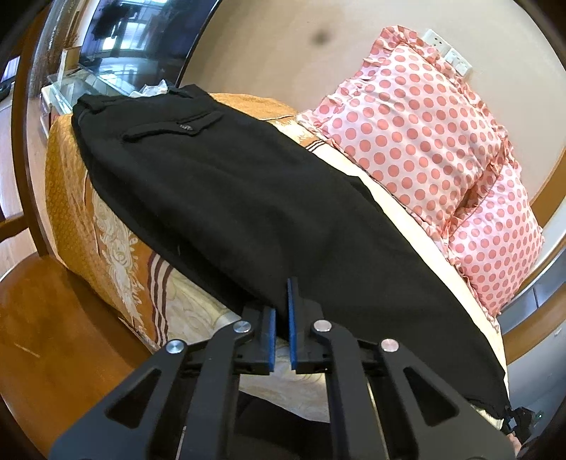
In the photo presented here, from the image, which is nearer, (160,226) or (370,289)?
(160,226)

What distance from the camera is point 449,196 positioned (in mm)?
439

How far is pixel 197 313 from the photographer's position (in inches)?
4.46

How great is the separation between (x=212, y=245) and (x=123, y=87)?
102.0cm

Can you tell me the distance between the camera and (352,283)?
161 mm

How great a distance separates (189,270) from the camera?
0.105 metres

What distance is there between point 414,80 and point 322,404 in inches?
25.33

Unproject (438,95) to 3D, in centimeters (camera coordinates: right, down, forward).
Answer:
(39.6, -34.7, 36.2)

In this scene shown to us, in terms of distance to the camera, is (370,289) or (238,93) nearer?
(370,289)

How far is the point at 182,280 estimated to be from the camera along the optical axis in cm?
10.9

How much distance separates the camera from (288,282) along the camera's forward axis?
0.106m

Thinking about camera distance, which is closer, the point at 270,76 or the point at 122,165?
the point at 122,165

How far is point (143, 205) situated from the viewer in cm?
10.5

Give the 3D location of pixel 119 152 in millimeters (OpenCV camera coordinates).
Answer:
(-104, -50, 102)

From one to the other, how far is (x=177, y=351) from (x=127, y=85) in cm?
103.1

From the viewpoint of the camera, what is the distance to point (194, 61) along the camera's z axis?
602 mm

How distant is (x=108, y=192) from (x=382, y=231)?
0.272m
